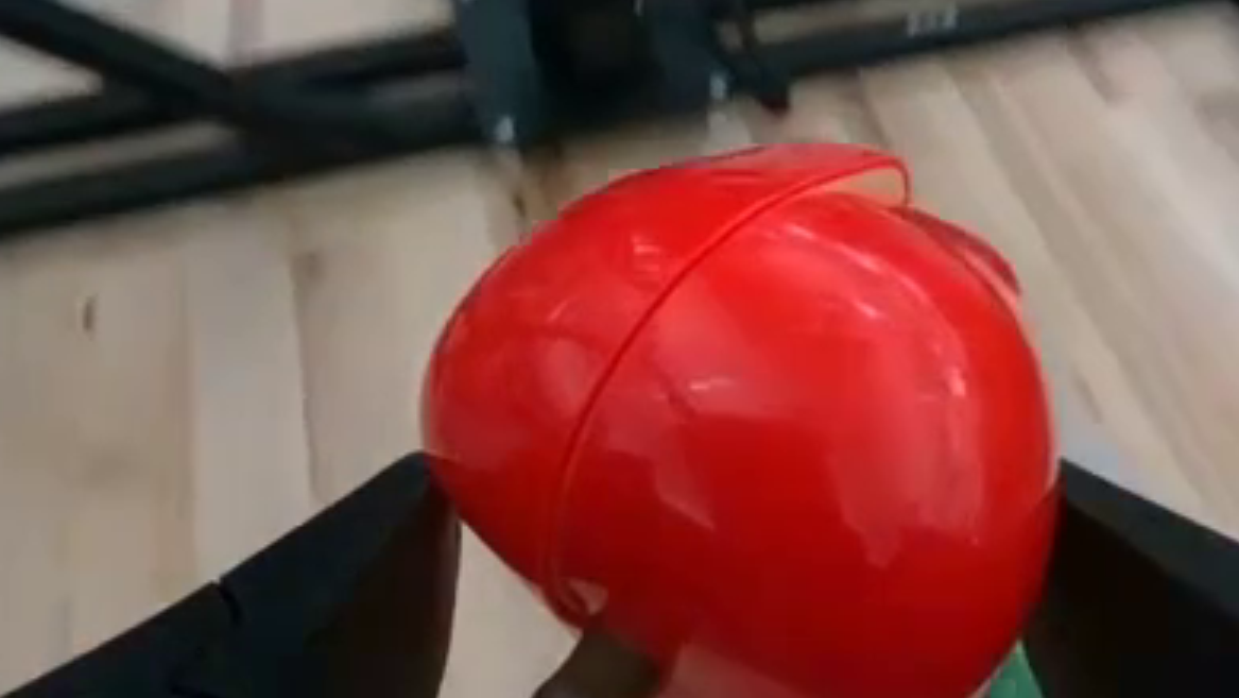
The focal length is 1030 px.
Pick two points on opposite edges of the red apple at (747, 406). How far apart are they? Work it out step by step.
Physical size ≈ 5.2 cm
Endpoints: (580, 201), (978, 690)
Size in the image = sqrt((978 - 580)^2 + (690 - 201)^2) = 630 px
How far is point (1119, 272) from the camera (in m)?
0.48
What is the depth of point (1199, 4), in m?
0.58
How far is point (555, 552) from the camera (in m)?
0.08
